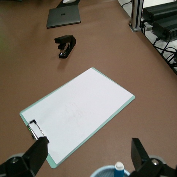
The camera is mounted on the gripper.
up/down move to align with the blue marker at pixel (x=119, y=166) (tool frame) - Down: 0.07m
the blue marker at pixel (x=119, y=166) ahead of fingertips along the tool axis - 0.05m
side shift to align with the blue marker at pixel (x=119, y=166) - Right: 0.04m
